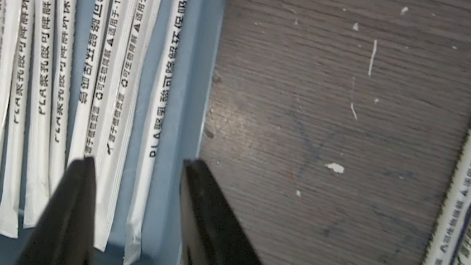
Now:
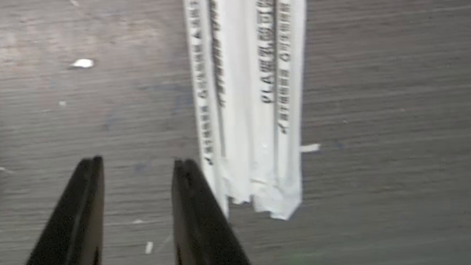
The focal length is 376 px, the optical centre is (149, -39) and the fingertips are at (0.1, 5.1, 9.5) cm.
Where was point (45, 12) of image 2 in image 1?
[325, 111]
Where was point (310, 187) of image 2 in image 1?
out of view
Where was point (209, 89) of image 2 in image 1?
[450, 245]
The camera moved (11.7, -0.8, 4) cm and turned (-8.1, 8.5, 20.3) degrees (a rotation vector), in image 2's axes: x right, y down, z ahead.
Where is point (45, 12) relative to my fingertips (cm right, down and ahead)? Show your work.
Match in image 1: (325, 111)
Lens distortion: small
Without the rotation = (325, 111) rotated by (8.1, -8.5, -20.3) degrees = (285, -7)
Disparity in x = 285 − 45 = 240 px
Pixels from centre = 285 − 149 = 136 px
Depth = (focal length × move right − pixels from centre × move ahead) ÷ disparity = (376 × 11.7 − 136 × 4) ÷ 240 = (4399.2 − 544) ÷ 240 = 3855.2 ÷ 240 = 16.1 cm
Right of the camera ≈ -4.5 cm
Down from the camera ≈ 2.0 cm
From the fingertips = (right, down, depth) − fingertips = (-4.5, 2.0, 16.1) − (0.1, 5.1, 9.5) = (-4.6, -3.1, 6.6) cm
Between the fingers? no
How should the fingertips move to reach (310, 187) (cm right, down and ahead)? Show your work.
Match in image 1: out of view, so can't triangulate
Depth by eye ≈ 19.4 cm
Right of the camera ≈ 8.4 cm
Down from the camera ≈ 10.9 cm
From the fingertips = (right, down, depth) − fingertips = (8.4, 10.9, 19.4) − (0.1, 5.1, 9.5) = (8.3, 5.8, 9.9) cm
Between the fingers? no
